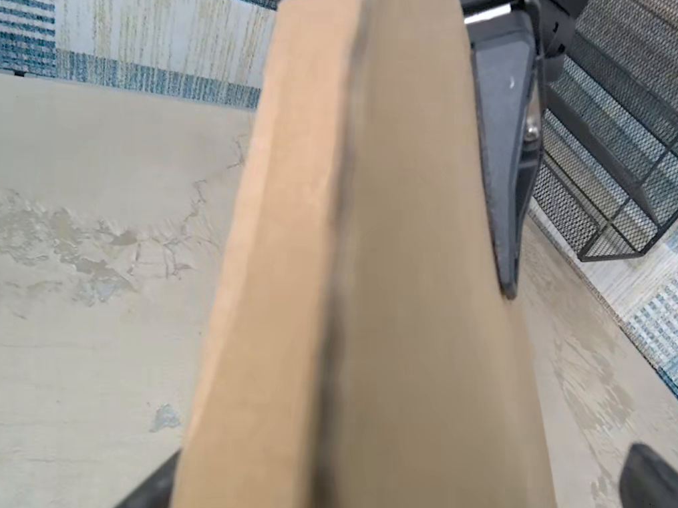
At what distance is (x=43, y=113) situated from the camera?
477mm

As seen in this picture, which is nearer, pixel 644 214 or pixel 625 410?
pixel 625 410

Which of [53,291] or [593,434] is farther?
[593,434]

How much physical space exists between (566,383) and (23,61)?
697mm

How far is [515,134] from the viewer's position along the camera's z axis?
13.7cm

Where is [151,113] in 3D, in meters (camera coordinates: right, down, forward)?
(-0.202, -0.148, 0.534)

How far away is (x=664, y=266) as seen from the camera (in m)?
0.529

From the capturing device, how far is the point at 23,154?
43.5 centimetres

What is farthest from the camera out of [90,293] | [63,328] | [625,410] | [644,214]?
[644,214]

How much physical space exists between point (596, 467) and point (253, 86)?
24.08 inches

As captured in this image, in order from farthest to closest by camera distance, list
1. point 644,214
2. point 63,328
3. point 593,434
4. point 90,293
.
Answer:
point 644,214, point 593,434, point 90,293, point 63,328

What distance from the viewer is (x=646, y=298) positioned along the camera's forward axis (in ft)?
1.805

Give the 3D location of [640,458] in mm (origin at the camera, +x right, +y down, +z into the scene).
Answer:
(59, 38, 83)

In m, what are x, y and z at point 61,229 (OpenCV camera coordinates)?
(-0.212, -0.020, 0.395)

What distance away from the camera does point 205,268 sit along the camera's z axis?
0.411 m

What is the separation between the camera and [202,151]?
517 millimetres

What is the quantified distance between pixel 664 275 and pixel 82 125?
0.687 metres

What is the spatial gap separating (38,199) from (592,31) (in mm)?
673

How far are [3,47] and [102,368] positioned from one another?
1.410 ft

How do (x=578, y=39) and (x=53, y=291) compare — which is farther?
(x=578, y=39)

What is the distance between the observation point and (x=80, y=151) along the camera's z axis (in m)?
0.460

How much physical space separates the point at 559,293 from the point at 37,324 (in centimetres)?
53.1

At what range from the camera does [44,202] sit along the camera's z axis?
0.408 m
